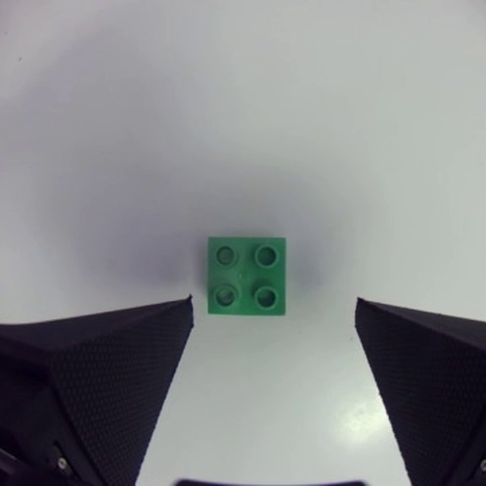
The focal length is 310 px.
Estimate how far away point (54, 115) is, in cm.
14.7
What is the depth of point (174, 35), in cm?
15.5
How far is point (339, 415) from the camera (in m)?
0.131
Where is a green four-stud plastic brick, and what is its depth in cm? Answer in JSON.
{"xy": [247, 276], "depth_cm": 12.1}
